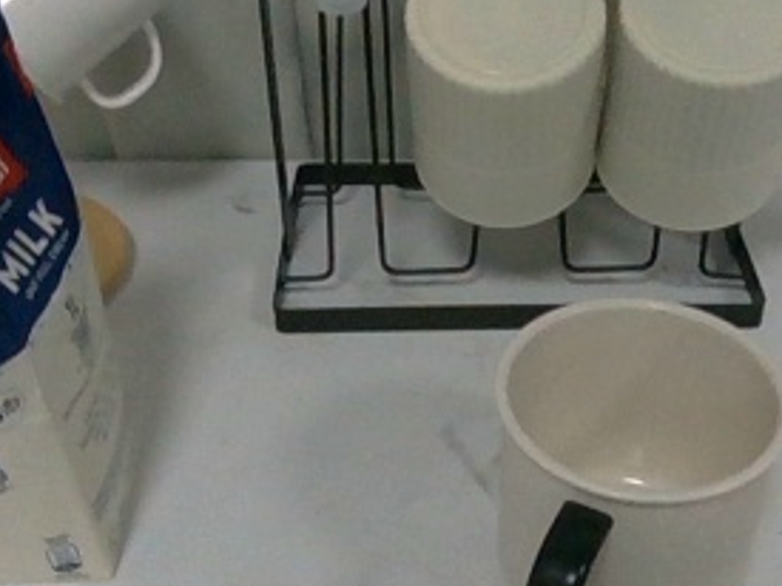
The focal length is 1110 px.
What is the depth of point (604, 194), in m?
0.50
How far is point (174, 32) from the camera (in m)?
0.52
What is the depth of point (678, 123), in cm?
42.8
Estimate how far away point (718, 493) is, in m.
0.33
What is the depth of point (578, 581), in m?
0.32
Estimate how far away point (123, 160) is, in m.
0.62
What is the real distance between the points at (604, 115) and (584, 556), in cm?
20.9
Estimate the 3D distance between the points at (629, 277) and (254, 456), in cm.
27.6
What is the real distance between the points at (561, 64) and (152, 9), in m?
0.20
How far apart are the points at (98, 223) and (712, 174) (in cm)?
31.6
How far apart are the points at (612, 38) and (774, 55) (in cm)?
6.1
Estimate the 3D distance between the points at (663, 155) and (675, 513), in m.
0.16
